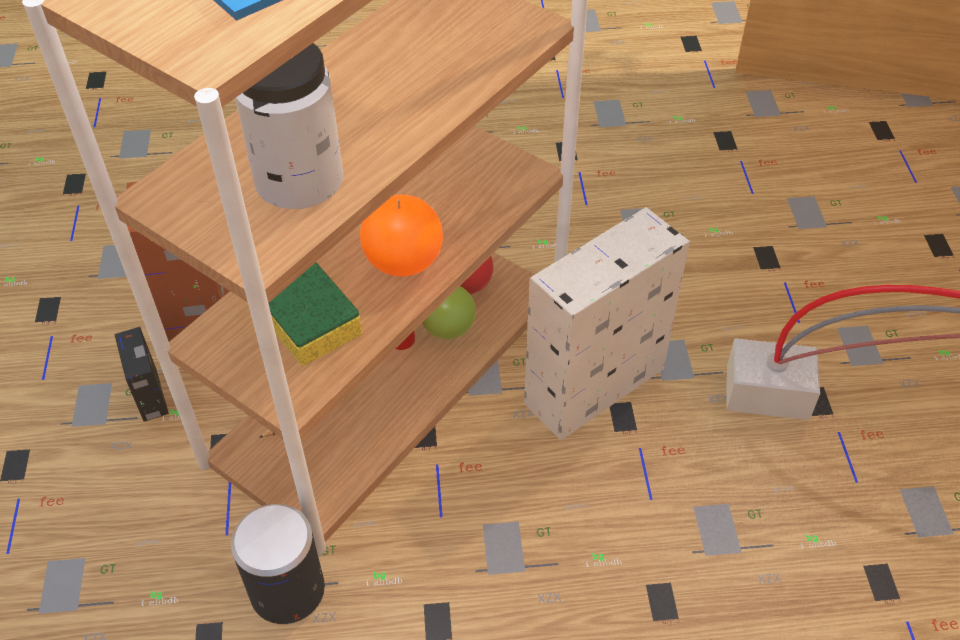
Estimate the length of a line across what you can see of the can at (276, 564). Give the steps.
Real size ≈ 7.1 cm
Opposite edges: (240, 573), (317, 554)
Size in pixels = √((317 − 240)² + (573 − 554)²) = 79 px
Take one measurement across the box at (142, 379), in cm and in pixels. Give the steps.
Real size ≈ 10.2 cm
Opposite edges: (127, 330), (154, 417)
Size in pixels = √((154 − 127)² + (417 − 330)²) = 91 px
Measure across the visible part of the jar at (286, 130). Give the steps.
Real size ≈ 7.0 cm
Opposite edges: (244, 140), (335, 119)
Size in pixels = √((335 − 244)² + (140 − 119)²) = 93 px
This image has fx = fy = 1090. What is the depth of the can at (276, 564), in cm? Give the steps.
Distance = focal length × real size / size in pixels = 1090 × 7.1 / 79 = 98.0 cm
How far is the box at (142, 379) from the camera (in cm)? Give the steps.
Distance = focal length × real size / size in pixels = 1090 × 10.2 / 91 = 122.2 cm
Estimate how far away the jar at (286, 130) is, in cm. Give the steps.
Distance = focal length × real size / size in pixels = 1090 × 7.0 / 93 = 82.0 cm
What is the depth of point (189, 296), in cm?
120.3
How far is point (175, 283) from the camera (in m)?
1.184
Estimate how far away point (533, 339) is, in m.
1.125
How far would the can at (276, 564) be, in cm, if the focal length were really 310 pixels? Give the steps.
Distance = focal length × real size / size in pixels = 310 × 7.1 / 79 = 27.9 cm
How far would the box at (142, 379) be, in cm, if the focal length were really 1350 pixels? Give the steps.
Distance = focal length × real size / size in pixels = 1350 × 10.2 / 91 = 151.3 cm
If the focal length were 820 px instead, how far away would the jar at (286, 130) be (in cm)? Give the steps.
Distance = focal length × real size / size in pixels = 820 × 7.0 / 93 = 61.7 cm
